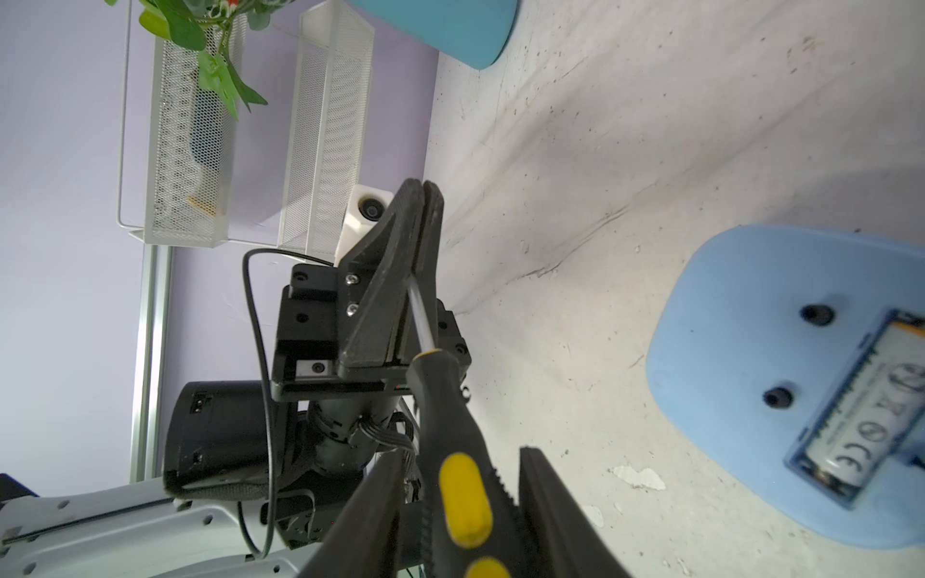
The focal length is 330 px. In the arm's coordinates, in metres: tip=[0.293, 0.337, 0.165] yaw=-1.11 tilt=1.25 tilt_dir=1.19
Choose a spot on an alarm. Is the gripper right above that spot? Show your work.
Alarm: at (741, 360)
Where the gripper would land: (684, 446)
Offset right in the image ≈ 0.029 m
Offset up in the image ≈ 0.031 m
Image right, in the arm's axes = (cos(yaw), sin(yaw)) = (cos(-1.11), sin(-1.11)) = (0.445, -0.896)
Image up, in the arm's axes = (-sin(yaw), cos(yaw)) = (0.896, 0.445)
Move = offset right × image right + offset up × image up = 0.029 × (0.445, -0.896) + 0.031 × (0.896, 0.445) = (0.041, -0.012) m
New position = tip + move = (0.293, 0.337) + (0.041, -0.012) = (0.334, 0.325) m
Length of the move = √(0.041² + (-0.012)²) = 0.043 m
Lined up (within 0.02 m)? 0.043 ≥ 0.02, so no
